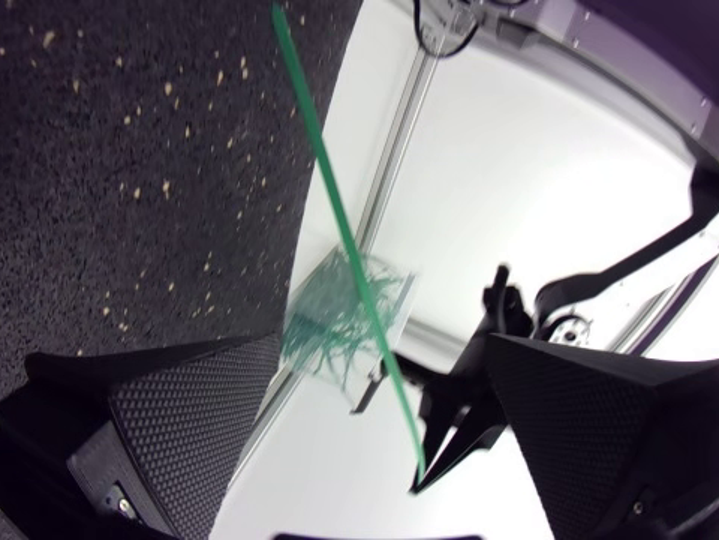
**Say whether the spot at 475,92 is located less than 40 centimetres from the camera that shot this.**
no

**Any idea how far the spot at 273,278 is from the spot at 298,266? Tell me briefly.**
11.0 centimetres or so.

**From where this photo was taken, how far away is the spot at 273,278? Tell me briefly.**
Around 39.4 centimetres.

**Work out whether the spot at 492,42 or the spot at 481,123 is the more distant one. Tell me briefly.**
I'd go with the spot at 481,123.

**Is the spot at 235,143 nearer than 10 centimetres to the camera or not?**
no

**How far away from the viewer does the spot at 285,530 sit? Tell me briefly.**
About 46.3 centimetres from the camera.

**The spot at 298,266 is how far from the camera? Tell me briefly.**
Estimated at 50.2 centimetres.

